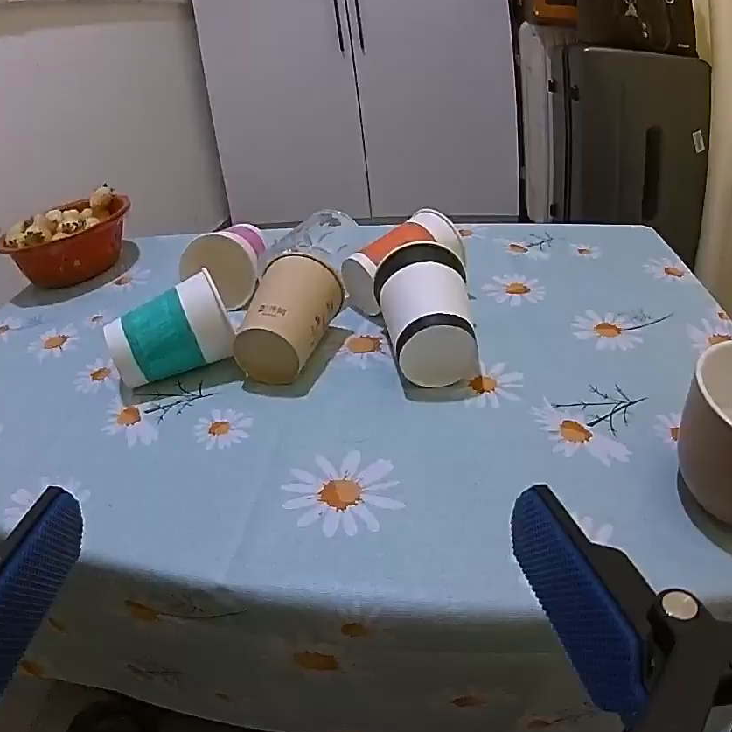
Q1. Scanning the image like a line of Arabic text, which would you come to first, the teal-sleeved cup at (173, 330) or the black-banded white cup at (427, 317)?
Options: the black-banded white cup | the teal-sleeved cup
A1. the black-banded white cup

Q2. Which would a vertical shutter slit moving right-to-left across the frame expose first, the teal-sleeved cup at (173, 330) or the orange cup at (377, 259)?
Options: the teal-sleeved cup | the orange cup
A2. the orange cup

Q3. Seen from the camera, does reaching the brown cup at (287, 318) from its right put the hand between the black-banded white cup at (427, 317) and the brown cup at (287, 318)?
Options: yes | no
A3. yes

